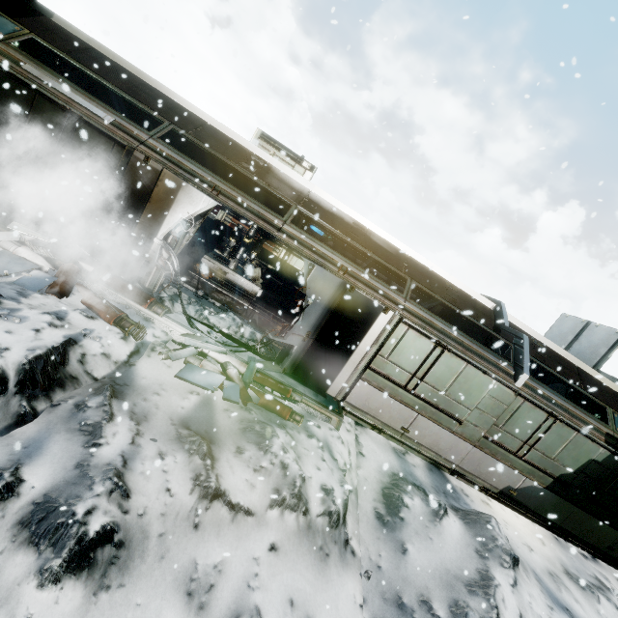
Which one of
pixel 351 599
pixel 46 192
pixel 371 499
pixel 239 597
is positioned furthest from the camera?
pixel 46 192

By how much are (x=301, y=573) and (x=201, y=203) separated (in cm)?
643

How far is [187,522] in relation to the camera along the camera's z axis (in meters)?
3.74

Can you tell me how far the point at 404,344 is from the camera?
296 inches

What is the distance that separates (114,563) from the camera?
10.4ft

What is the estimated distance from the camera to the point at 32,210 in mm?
6906

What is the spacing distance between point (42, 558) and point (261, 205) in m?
6.80

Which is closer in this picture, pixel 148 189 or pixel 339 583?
pixel 339 583

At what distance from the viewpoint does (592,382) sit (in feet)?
34.4

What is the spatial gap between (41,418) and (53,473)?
3.12ft

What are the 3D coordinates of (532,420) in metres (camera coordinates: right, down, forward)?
(5.75, 2.87, 7.95)

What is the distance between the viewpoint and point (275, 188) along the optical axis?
8.76 metres

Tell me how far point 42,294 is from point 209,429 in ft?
12.4

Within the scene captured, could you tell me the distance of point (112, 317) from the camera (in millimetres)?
5750

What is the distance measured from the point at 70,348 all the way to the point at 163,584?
3.38 metres

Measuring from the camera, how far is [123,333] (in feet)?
18.7

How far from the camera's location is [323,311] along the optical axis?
7.25 m

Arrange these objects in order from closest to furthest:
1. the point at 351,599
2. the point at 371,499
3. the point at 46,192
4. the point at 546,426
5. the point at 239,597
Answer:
the point at 239,597, the point at 351,599, the point at 371,499, the point at 46,192, the point at 546,426

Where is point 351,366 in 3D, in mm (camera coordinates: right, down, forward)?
(1089, 1456, 7832)

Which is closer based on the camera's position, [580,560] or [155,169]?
[155,169]

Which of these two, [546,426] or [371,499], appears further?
[546,426]

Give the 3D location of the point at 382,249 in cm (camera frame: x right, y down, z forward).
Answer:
(225, -181, 942)

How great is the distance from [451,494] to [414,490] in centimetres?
162
